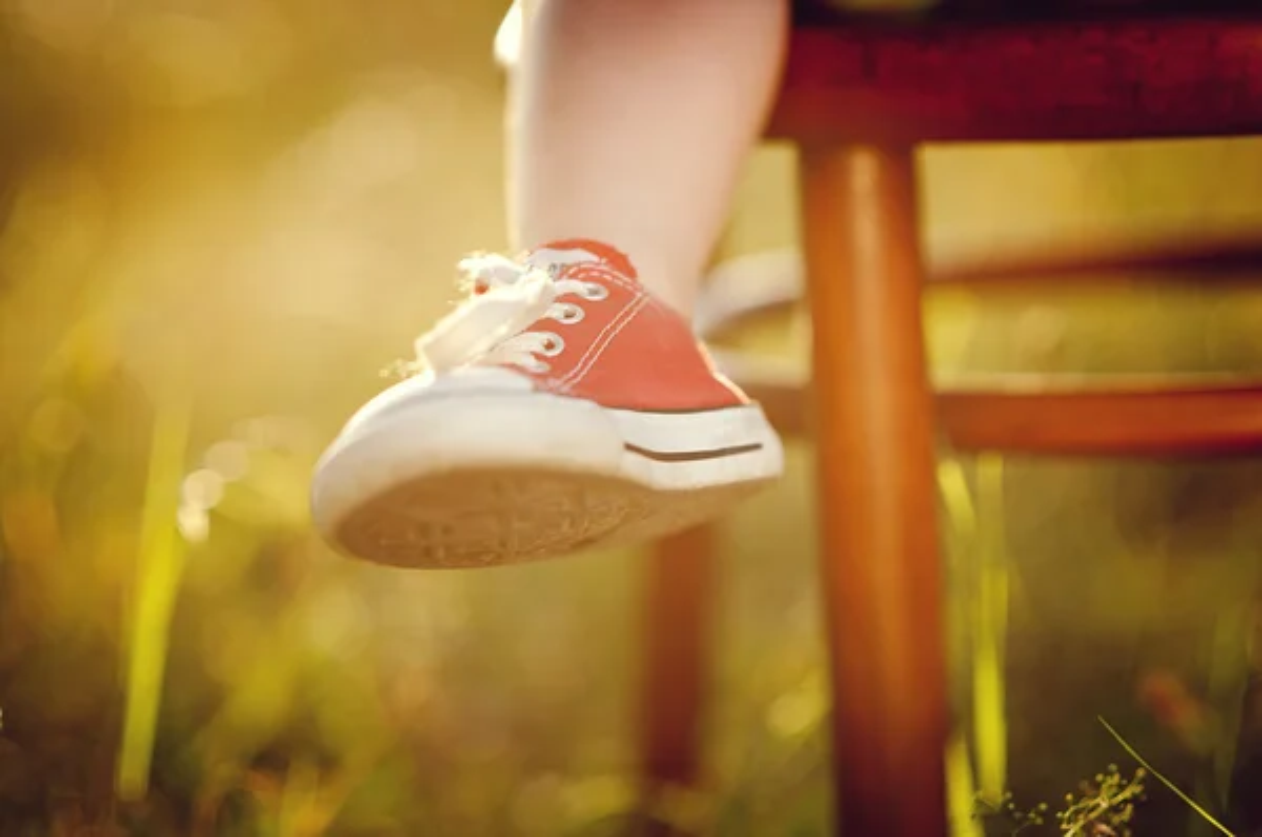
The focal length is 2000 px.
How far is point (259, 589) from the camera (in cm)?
93.4
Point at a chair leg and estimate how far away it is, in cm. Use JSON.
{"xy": [676, 657], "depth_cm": 83.7}
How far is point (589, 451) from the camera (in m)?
0.512
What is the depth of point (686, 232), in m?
0.586
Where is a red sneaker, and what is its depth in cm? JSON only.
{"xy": [543, 423], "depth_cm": 50.9}
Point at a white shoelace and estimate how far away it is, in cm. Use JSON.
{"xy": [507, 312], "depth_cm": 54.9}
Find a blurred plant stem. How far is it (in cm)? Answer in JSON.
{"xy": [154, 581], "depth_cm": 67.1}
